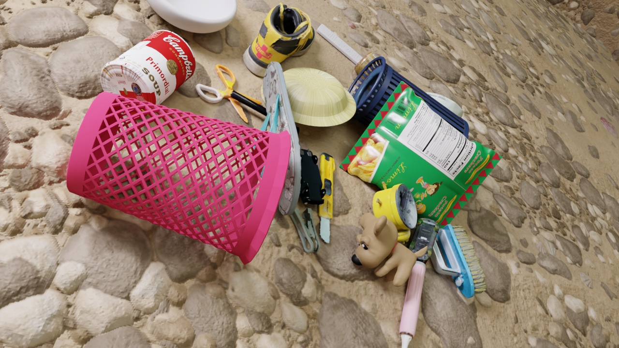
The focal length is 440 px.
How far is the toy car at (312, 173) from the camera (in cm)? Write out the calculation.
Opposite edges: (308, 149), (307, 204)
True size parallel to the image plane: about 9.3 cm
Size in the image = sqrt((308 - 307)^2 + (204 - 149)^2) = 55 px
Depth = focal length * true size / size in the image = 440 * 9.3 / 55 = 74.4 cm
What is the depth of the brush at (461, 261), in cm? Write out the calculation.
Opposite edges: (441, 227), (469, 298)
True size parallel to the image plane: about 14.2 cm
Size in the image = sqrt((469 - 441)^2 + (298 - 227)^2) = 76 px
Depth = focal length * true size / size in the image = 440 * 14.2 / 76 = 82.2 cm
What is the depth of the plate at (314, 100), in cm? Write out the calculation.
Opposite edges: (288, 99), (353, 99)
True size parallel to the image plane: about 12.3 cm
Size in the image = 353 - 288 = 65 px
Depth = focal length * true size / size in the image = 440 * 12.3 / 65 = 83.3 cm
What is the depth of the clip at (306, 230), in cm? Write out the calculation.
Opposite edges: (298, 207), (309, 252)
True size parallel to the image plane: about 7.4 cm
Size in the image = sqrt((309 - 298)^2 + (252 - 207)^2) = 46 px
Depth = focal length * true size / size in the image = 440 * 7.4 / 46 = 70.8 cm
